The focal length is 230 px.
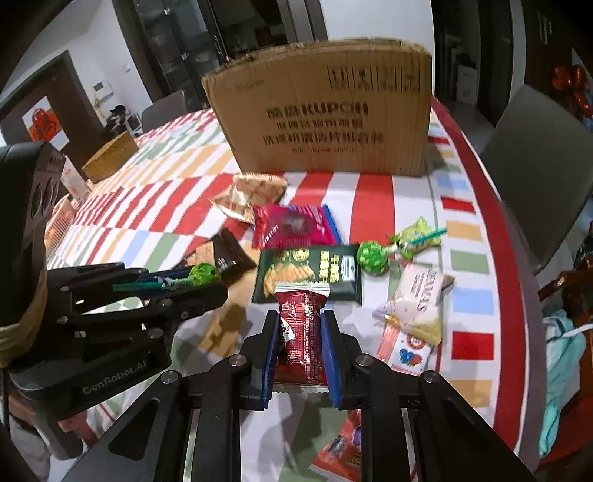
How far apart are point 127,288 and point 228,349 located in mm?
90

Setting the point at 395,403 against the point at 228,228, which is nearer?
the point at 395,403

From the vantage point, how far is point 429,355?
0.426 feet

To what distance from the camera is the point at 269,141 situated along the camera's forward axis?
0.781ft

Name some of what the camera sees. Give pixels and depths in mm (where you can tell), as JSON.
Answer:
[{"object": "dark red snack packet", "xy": [302, 326], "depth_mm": 113}, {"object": "small green candy", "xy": [419, 233]}, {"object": "red-and-white bar", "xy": [404, 348], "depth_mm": 131}]

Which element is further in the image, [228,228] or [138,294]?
[228,228]

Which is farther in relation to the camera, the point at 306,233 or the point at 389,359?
the point at 306,233

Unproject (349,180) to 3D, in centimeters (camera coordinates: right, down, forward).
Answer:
(5.7, -8.5, 24.6)

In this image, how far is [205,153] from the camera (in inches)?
15.03

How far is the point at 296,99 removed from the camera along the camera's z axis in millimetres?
185

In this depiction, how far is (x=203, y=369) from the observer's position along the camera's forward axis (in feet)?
0.513

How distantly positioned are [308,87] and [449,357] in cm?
25.3

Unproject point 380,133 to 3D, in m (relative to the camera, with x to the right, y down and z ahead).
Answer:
(0.081, -0.122, 0.196)

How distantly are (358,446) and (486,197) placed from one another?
0.904 feet

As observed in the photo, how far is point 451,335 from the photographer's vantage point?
0.438 feet

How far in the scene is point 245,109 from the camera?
0.204 meters

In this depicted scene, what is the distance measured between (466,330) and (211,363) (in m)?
0.200

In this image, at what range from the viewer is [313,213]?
0.200 m
